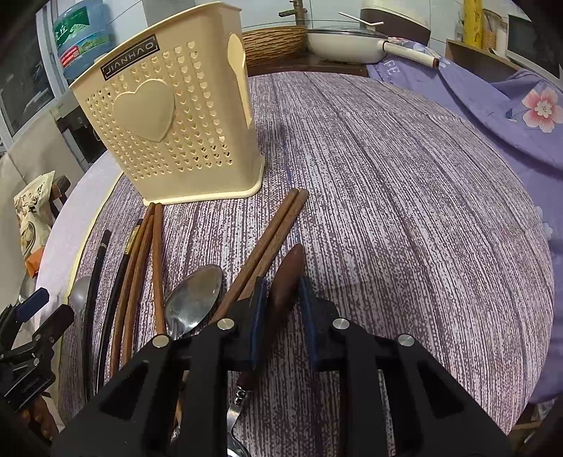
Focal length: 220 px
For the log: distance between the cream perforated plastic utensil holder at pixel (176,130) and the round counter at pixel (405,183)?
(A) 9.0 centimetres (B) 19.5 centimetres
(B) 19.5 centimetres
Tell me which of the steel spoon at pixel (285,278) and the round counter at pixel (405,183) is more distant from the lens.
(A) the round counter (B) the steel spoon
(A) the round counter
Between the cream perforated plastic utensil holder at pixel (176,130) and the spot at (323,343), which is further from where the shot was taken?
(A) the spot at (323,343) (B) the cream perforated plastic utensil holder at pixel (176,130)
(B) the cream perforated plastic utensil holder at pixel (176,130)
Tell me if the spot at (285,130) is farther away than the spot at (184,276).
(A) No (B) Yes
(B) Yes
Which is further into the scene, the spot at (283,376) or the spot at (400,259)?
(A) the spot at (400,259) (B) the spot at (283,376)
(A) the spot at (400,259)
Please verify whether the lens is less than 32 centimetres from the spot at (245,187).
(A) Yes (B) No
(A) Yes
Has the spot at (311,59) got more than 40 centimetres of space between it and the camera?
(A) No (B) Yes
(B) Yes
